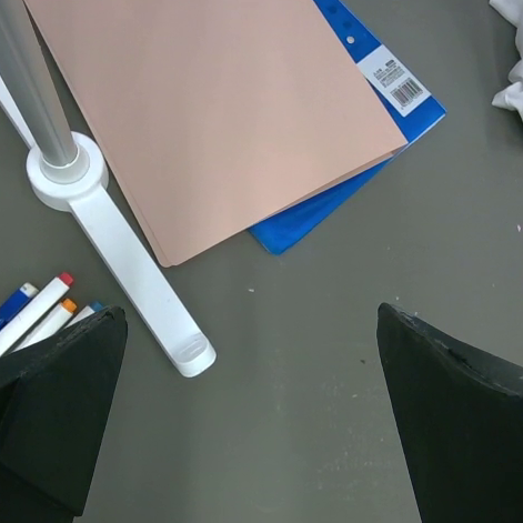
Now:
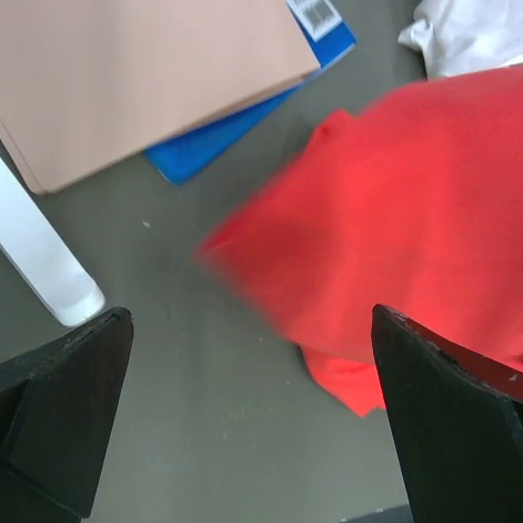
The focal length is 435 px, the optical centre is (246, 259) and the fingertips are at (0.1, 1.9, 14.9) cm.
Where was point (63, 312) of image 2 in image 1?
[184, 365]
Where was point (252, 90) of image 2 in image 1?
[342, 170]
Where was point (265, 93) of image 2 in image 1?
[355, 170]
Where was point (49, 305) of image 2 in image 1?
[173, 359]
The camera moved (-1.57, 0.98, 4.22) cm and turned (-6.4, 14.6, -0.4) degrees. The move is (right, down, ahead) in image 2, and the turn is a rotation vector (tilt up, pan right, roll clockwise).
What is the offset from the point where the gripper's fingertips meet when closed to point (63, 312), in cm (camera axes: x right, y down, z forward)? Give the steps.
In image 1: (184, 365)
Lens distortion: small
Corrected for the turn = (184, 365) rotated by (6.4, -14.6, 0.4) degrees = (66, 319)
Parallax in y = 319 - 312 = 7 px, too small to triangulate
Estimated depth: about 25.2 cm
Right of the camera = (x - centre x) * depth / focal length = (63 - 246) * 25.2 / 435 = -10.6 cm
Down from the camera = (y - centre y) * depth / focal length = (312 - 259) * 25.2 / 435 = 3.1 cm
From the fingertips = (right, down, depth) - fingertips = (-10.6, 3.1, 25.2) - (0.1, 1.9, 14.9) = (-10.7, 1.2, 10.3) cm
Between the fingers? no
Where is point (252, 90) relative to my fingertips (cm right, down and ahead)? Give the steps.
In image 1: (342, 170)
Lens distortion: small
Corrected for the turn = (342, 170) rotated by (6.4, -14.6, 0.4) degrees = (231, 121)
Parallax in y = 121 - 90 = 31 px
Pixels from centre = 121 - 259 = -138 px
Depth = (focal length * move down - pixels from centre * move ahead) / parallax = (435 * 0.98 - (-138) * 4.22) / 31 = (426.3 - (-582.36)) / 31 = 1008.66 / 31 = 32.5 cm
Right of the camera = (x - centre x) * depth / focal length = (252 - 246) * 32.5 / 435 = 0.4 cm
Down from the camera = (y - centre y) * depth / focal length = (90 - 259) * 32.5 / 435 = -12.6 cm
From the fingertips = (right, down, depth) - fingertips = (0.4, -12.6, 32.5) - (0.1, 1.9, 14.9) = (0.3, -14.5, 17.6) cm
Between the fingers? no
